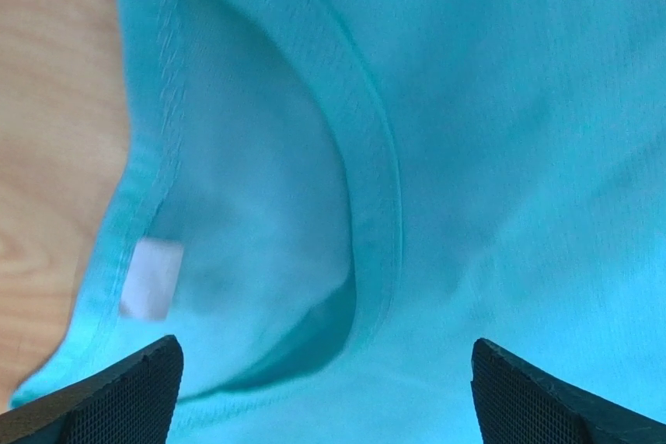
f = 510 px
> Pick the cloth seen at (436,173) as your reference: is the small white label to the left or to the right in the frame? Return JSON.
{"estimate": "left"}
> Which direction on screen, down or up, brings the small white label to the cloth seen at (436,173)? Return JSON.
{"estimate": "up"}
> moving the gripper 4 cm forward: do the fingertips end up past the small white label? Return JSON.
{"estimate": true}
